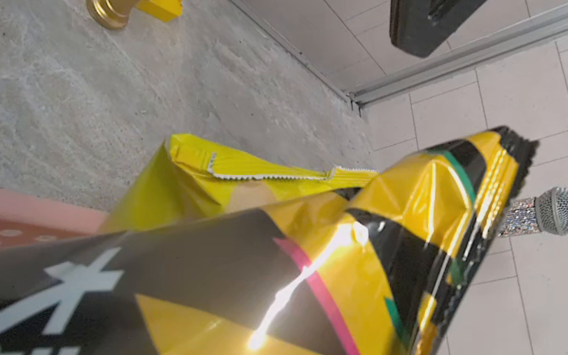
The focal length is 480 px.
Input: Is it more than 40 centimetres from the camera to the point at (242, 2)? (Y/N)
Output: Y.
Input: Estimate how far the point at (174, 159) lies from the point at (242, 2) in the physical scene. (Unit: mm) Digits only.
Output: 466
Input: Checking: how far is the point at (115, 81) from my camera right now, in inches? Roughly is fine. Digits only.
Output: 17
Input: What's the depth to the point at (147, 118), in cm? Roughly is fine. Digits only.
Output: 44
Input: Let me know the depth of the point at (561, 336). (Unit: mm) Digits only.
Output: 588
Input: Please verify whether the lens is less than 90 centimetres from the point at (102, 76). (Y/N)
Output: Y.
